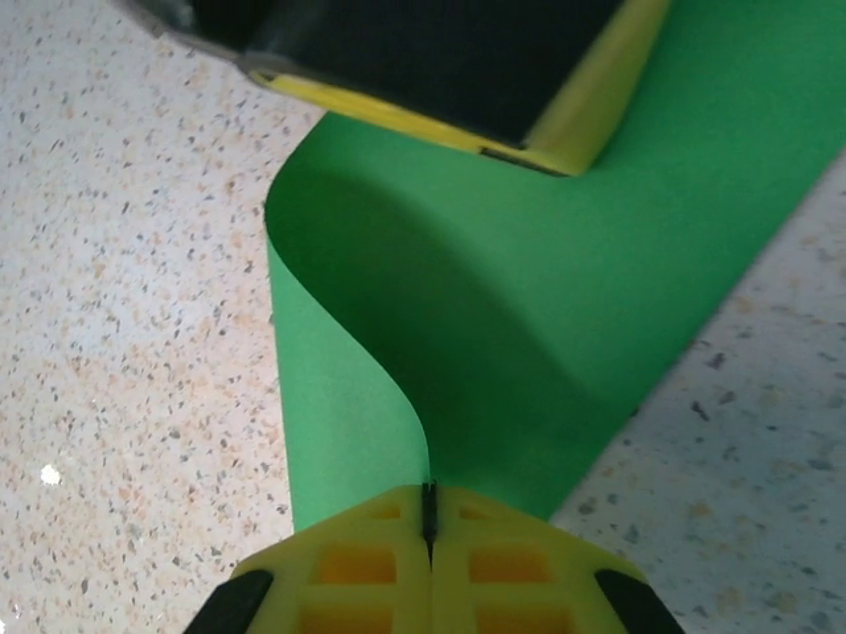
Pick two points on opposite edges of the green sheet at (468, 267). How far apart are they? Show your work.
True size ≈ 11.5 cm
Opposite edges: (271, 281), (760, 248)
Size in pixels = sqrt((760 - 271)^2 + (281 - 248)^2) = 490 px
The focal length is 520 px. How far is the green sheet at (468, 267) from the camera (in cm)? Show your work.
Depth = focal length * true size / size in pixels = 520 * 11.5 / 490 = 12.2 cm
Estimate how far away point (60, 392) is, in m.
0.19
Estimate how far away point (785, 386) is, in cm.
9.4
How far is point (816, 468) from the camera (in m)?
0.09
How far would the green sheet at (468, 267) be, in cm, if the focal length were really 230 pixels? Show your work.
Depth = focal length * true size / size in pixels = 230 * 11.5 / 490 = 5.4 cm
